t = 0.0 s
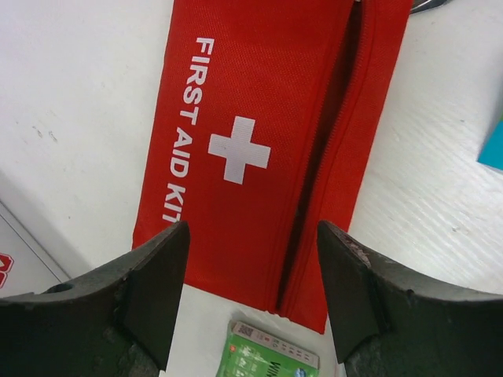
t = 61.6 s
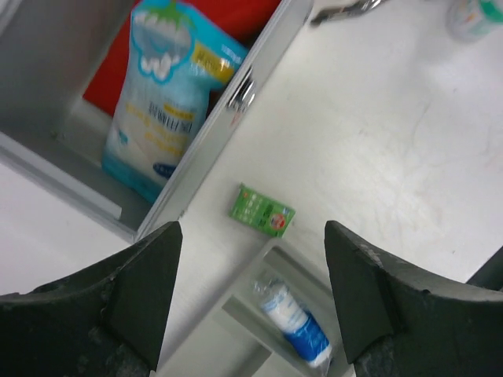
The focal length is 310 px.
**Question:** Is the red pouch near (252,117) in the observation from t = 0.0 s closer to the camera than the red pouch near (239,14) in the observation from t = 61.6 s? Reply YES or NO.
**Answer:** YES

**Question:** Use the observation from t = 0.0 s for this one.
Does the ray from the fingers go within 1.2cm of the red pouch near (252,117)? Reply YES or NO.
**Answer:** NO

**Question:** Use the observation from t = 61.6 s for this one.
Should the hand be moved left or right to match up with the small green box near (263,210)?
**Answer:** right

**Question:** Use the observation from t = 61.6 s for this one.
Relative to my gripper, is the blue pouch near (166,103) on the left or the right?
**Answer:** left

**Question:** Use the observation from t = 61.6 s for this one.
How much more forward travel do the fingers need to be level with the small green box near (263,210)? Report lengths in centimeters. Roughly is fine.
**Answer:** 9cm

